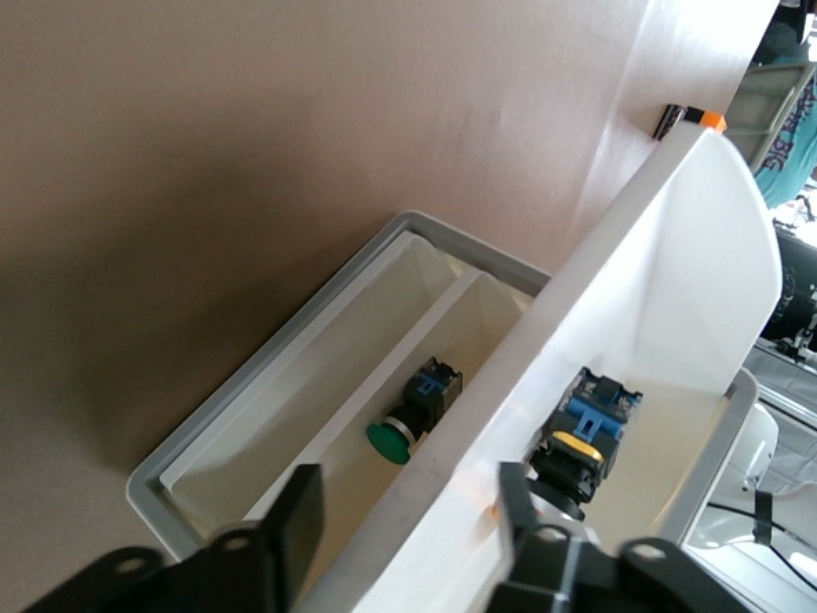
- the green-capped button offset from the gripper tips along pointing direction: 20 centimeters
